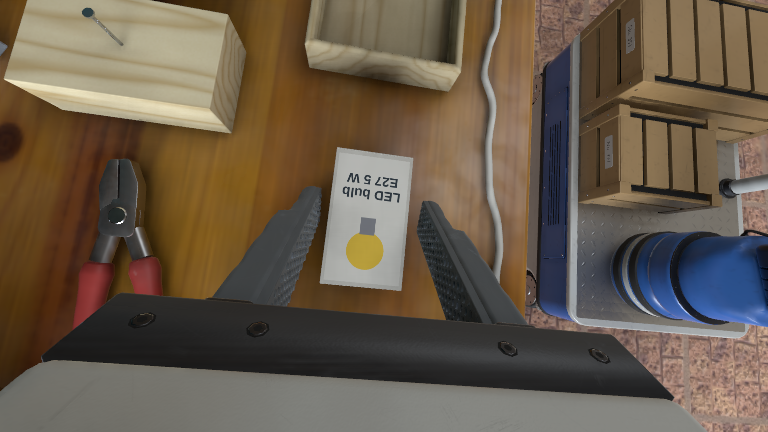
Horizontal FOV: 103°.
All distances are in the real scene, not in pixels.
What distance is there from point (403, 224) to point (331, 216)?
0.149 feet

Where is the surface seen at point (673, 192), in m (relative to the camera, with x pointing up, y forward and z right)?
(0.056, 0.726, 0.688)

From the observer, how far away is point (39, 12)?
0.634 ft

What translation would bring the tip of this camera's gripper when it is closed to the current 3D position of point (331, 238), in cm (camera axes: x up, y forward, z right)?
(-1.8, -2.1, -2.3)

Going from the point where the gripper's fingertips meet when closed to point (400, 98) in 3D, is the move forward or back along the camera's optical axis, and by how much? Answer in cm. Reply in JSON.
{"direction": "forward", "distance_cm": 5.1}

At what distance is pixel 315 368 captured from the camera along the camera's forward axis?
0.200 ft

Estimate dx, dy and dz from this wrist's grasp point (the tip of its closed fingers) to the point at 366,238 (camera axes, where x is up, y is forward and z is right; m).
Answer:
(-0.018, -0.018, -0.002)

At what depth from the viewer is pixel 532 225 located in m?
0.990

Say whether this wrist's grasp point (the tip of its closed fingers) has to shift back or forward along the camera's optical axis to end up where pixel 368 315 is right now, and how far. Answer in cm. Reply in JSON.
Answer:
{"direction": "back", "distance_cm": 13.1}

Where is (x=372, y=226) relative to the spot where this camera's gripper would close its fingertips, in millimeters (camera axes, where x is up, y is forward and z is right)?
(-10, -17, 2)

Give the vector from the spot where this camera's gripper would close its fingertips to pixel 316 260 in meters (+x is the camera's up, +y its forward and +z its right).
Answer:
(-0.038, 0.025, -0.043)

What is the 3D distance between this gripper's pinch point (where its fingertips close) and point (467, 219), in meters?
0.090

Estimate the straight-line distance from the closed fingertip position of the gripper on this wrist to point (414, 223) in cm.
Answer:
5.2

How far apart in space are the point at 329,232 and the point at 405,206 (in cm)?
5.1

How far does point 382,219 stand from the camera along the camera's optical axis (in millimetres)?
193

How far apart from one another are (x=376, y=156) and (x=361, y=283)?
0.081 metres

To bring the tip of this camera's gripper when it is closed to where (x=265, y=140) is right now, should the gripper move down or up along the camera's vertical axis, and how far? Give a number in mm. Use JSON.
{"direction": "up", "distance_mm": 56}

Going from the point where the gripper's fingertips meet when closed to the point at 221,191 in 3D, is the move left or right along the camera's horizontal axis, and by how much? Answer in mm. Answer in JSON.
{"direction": "left", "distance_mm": 114}

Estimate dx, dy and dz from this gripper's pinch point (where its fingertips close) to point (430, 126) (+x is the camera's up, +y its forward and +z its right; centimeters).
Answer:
(7.2, 5.1, 4.8)

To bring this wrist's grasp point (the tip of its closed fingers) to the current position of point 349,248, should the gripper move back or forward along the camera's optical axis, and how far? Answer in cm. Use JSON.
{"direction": "back", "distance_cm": 2.0}
